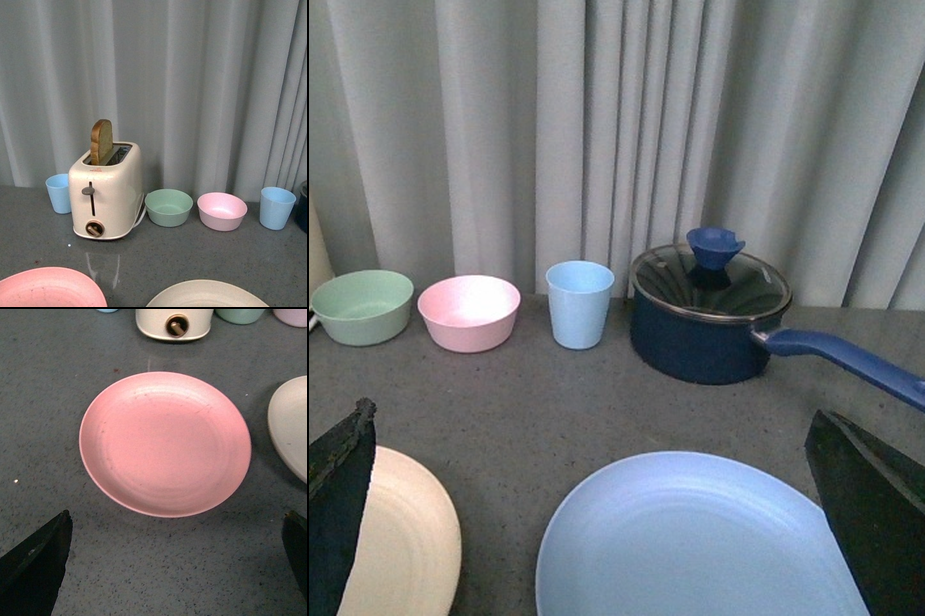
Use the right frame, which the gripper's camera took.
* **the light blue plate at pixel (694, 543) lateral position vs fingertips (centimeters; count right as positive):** 10.1
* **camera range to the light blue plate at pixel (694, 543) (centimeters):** 38.0
